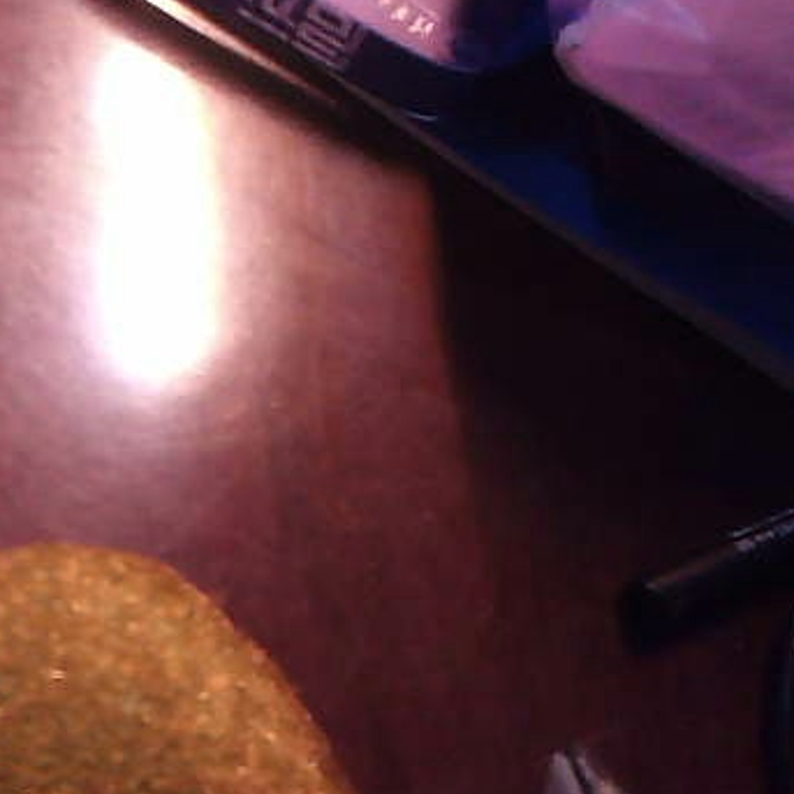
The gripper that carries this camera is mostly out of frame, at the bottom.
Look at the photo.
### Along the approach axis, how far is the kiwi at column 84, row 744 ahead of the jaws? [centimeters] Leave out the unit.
0.6

